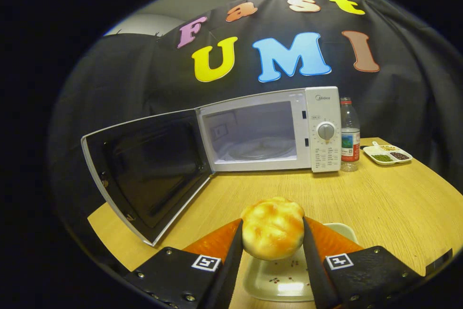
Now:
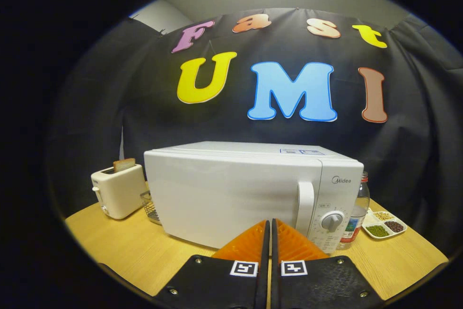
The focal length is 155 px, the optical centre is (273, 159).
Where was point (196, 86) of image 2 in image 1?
[211, 67]
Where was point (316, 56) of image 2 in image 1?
[303, 27]
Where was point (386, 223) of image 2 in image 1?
[391, 153]
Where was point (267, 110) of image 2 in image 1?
[273, 73]
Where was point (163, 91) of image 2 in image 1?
[182, 78]
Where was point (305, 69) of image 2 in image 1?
[297, 39]
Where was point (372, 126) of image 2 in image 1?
[367, 75]
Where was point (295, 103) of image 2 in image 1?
[294, 65]
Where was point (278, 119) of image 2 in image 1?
[283, 78]
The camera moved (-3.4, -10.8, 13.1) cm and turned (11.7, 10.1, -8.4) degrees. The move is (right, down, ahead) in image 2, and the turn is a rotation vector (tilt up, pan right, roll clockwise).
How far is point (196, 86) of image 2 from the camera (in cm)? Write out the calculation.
Same point in image 1: (211, 67)
Lens distortion: too large to triangulate
Depth by eye ~ 56.2 cm
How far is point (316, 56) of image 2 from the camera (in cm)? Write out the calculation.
Same point in image 1: (303, 27)
Lens distortion: too large to triangulate
Depth by eye ~ 50.5 cm
